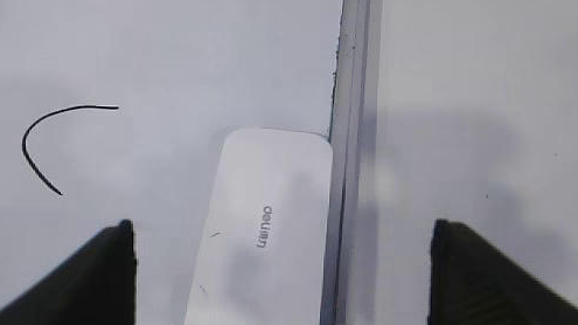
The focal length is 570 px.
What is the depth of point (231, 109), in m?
0.367
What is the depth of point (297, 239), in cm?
28.2
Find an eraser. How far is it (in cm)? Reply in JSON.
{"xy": [260, 250], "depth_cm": 27.9}
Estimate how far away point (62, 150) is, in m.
0.350
